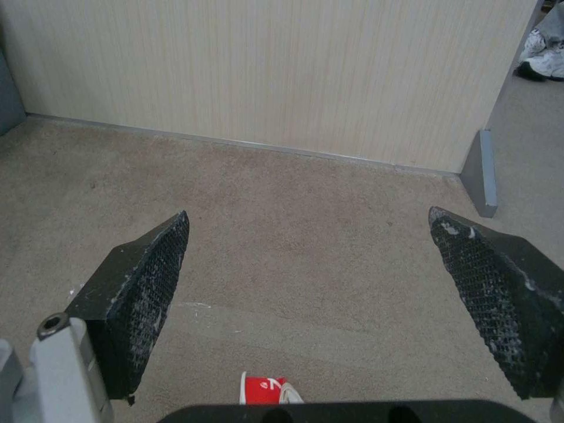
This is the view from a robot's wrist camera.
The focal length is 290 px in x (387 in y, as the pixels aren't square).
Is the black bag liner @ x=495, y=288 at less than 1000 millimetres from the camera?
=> Not in the image
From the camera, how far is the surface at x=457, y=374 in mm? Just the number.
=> 422
